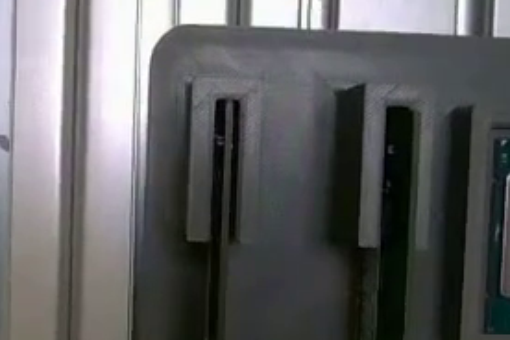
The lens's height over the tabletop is 18 cm.
